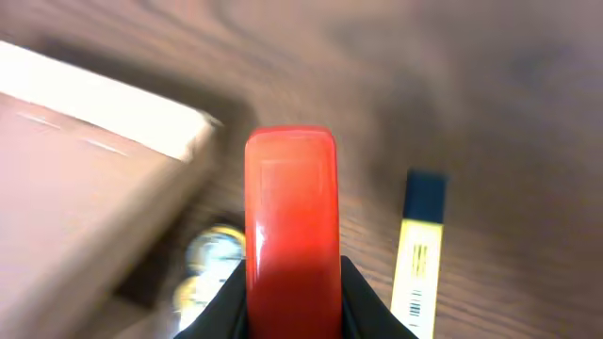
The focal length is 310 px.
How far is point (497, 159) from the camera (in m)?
0.21
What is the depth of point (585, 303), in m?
0.19
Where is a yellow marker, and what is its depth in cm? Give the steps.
Position in the image: (417, 264)
Edge pixels: (397, 253), (439, 257)
Span in pixels = √((439 - 397)² + (257 - 253)²) = 42 px
Physical span ≈ 2.5 cm
Distance = focal length × physical span / span in pixels = 310 × 2.5 / 42 = 18.5 cm
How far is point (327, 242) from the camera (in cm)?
6.3
